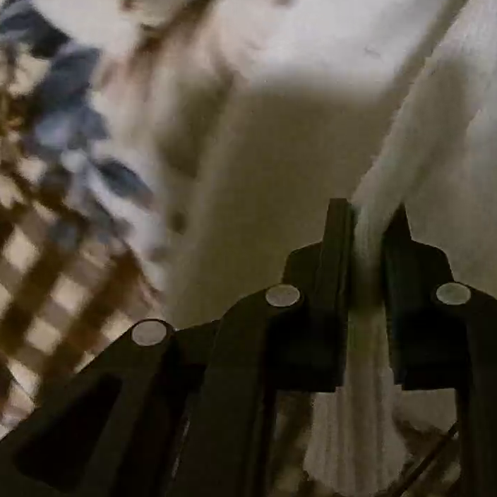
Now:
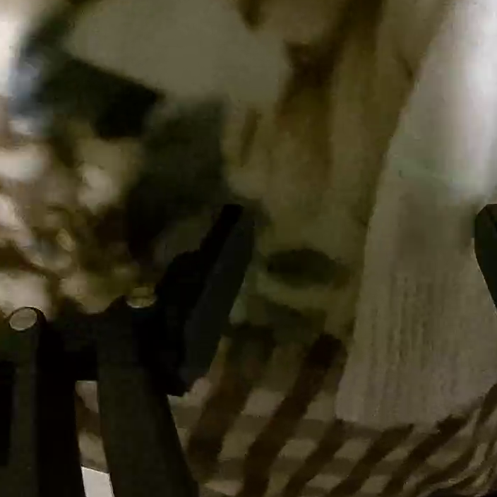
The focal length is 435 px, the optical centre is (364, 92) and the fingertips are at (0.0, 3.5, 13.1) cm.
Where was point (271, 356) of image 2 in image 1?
[82, 246]
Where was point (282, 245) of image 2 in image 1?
[111, 156]
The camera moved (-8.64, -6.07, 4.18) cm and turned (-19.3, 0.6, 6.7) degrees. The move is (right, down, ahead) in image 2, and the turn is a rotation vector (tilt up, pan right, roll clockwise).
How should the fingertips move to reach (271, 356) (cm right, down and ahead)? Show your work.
Same point in image 1: (82, 246)
Lens distortion: noticeable, but triangulation still works here
With the camera's turn undone = (82, 246) rotated by (19.3, -0.6, -6.7) degrees = (106, 124)
Disparity in y = 124 - 356 = -232 px
Pixels from centre = 124 - 92 = 32 px
Depth = (focal length * move down - pixels from centre * move ahead) / disparity = (435 * (-6.07) - 32 * 4.18) / (-232) = (-2640.45 - 133.76) / (-232) = -2774.21 / (-232) = 12.0 cm
Right of the camera ~ -3.0 cm
Down from the camera ~ 8.6 cm
From the fingertips = (right, down, depth) - fingertips = (-3.0, 8.6, 12.0) - (0.0, 3.5, 13.1) = (-3.0, 5.1, -1.1) cm
Between the fingers? no
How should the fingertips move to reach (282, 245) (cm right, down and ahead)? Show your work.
Same point in image 1: (111, 156)
Lens distortion: noticeable, but triangulation still works here
With the camera's turn undone = (111, 156) rotated by (19.3, -0.6, -6.7) degrees = (106, 38)
Disparity in y = 38 - 245 = -207 px
Pixels from centre = 38 - 92 = -54 px
Depth = (focal length * move down - pixels from centre * move ahead) / disparity = (435 * (-6.07) - (-54) * 4.18) / (-207) = (-2640.45 - (-225.72)) / (-207) = -2414.73 / (-207) = 11.7 cm
Right of the camera ~ -2.3 cm
Down from the camera ~ 4.3 cm
From the fingertips = (right, down, depth) - fingertips = (-2.3, 4.3, 11.7) - (0.0, 3.5, 13.1) = (-2.3, 0.8, -1.4) cm
Between the fingers? maybe
